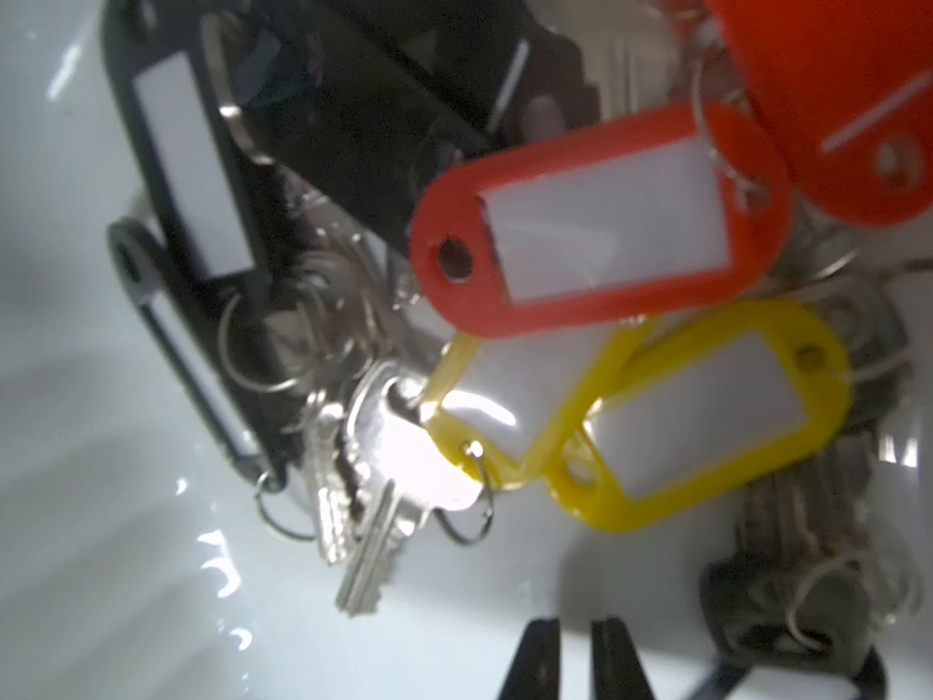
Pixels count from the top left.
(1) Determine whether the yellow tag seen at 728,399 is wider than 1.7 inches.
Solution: No.
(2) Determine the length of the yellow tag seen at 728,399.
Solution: 2 inches.
